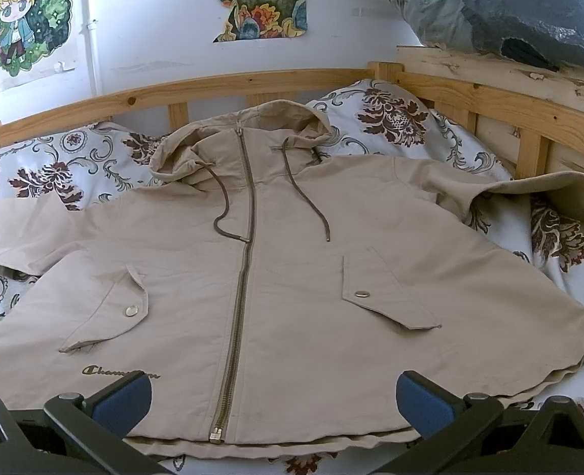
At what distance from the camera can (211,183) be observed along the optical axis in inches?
24.83

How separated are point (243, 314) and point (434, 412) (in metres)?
0.280

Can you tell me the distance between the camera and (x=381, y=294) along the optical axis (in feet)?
1.185

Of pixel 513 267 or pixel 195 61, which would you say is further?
pixel 195 61

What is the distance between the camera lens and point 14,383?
0.852 feet

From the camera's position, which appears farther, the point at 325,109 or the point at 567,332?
the point at 325,109

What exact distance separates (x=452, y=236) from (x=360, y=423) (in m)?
0.238

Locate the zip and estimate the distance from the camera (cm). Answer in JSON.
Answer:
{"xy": [242, 288], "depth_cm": 40.2}

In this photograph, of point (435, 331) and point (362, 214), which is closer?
point (435, 331)

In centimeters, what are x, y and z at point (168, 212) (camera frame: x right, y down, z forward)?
(-19.7, -4.2, 58.4)

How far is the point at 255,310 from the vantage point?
363mm

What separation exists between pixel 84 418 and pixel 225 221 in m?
0.497

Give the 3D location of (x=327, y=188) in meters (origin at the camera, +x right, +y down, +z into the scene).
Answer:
(0.055, -0.076, 0.584)

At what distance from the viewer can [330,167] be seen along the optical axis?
2.008 ft

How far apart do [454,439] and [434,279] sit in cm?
31.1

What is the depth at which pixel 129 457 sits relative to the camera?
5.7cm

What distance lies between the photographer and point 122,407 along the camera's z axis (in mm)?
95

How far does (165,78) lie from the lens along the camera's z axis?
83.1 cm
